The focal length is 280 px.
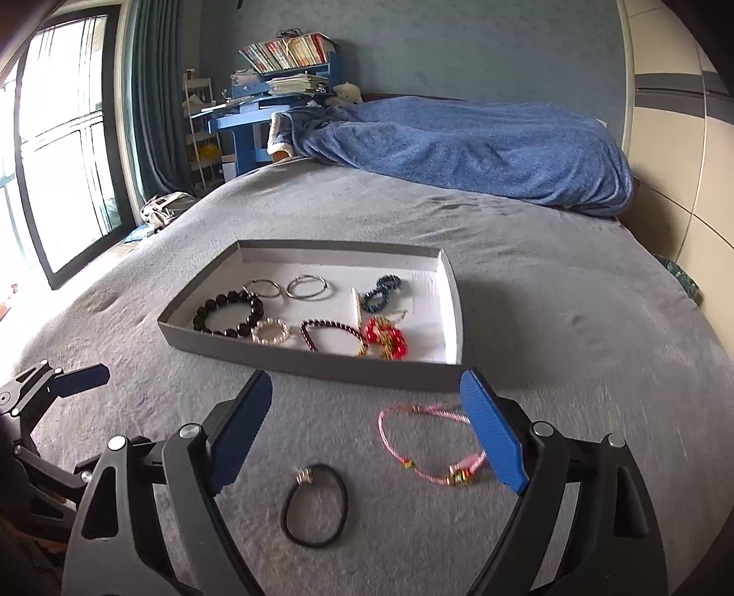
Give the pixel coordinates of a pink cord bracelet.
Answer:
(429, 443)

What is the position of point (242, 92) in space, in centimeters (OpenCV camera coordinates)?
(-81.4, -140.9, 139.0)

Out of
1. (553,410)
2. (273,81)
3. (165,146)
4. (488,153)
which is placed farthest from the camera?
(165,146)

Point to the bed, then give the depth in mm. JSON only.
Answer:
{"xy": [528, 284], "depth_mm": 354}

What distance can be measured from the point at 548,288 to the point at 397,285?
0.758ft

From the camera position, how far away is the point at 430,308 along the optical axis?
302mm

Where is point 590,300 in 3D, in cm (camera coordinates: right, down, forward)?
(33.7, -0.1, 32.0)

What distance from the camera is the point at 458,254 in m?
0.42

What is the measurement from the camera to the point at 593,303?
0.32 metres

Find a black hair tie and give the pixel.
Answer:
[314, 504]

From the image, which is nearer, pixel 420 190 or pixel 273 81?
pixel 420 190

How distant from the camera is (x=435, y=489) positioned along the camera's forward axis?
0.500 feet

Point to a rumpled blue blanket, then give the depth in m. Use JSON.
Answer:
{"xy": [464, 147], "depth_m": 0.800}

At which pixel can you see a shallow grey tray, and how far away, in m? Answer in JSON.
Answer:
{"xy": [294, 365], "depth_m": 0.223}

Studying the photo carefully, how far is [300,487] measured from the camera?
0.15 meters

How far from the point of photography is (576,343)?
0.835ft

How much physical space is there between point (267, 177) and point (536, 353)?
81.3 cm

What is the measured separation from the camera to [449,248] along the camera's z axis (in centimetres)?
43.8

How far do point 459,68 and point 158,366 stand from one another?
1.89 meters

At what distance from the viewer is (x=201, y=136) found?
1.64m

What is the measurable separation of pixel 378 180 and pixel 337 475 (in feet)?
2.68
